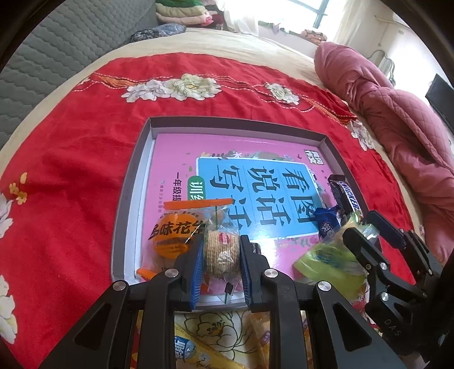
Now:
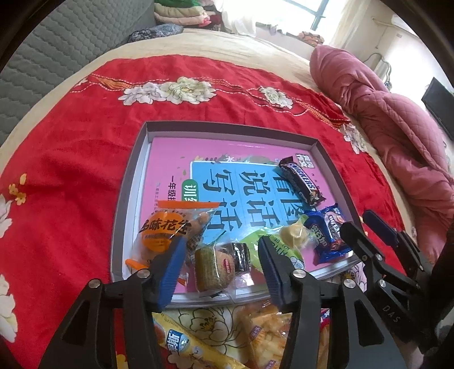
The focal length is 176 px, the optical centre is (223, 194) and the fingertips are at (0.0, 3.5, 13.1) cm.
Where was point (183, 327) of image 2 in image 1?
[189, 332]
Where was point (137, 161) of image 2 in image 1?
[141, 158]
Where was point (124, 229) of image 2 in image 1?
[127, 228]
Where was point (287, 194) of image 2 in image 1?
[298, 191]
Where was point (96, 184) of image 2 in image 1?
[99, 183]
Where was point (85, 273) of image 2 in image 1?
[90, 275]
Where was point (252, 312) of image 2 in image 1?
[263, 316]
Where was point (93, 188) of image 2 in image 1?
[97, 188]
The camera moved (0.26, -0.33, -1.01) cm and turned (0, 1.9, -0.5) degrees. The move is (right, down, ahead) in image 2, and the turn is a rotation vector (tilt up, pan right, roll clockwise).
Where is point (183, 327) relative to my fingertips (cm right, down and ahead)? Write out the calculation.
Same point in image 1: (189, 332)
Lens distortion: too large to triangulate
Estimated depth ≈ 12.0 cm
Right of the camera ≈ -3.6 cm
Down from the camera ≈ 11.8 cm
From the fingertips = (right, down, depth) - fingertips = (-3.6, 11.8, 12.0) - (0.0, 3.5, 13.1) = (-3.6, 8.3, -1.1) cm
Between the fingers? no
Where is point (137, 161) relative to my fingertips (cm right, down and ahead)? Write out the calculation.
Same point in image 1: (141, 158)
Lens distortion: too large to triangulate
Estimated depth ≈ 19.6 cm
Right of the camera ≈ -10.6 cm
Down from the camera ≈ -4.1 cm
From the fingertips = (right, down, depth) - fingertips = (-10.6, -4.1, 19.6) - (0.0, 3.5, 13.1) = (-10.6, -7.6, 6.5) cm
Between the fingers? no
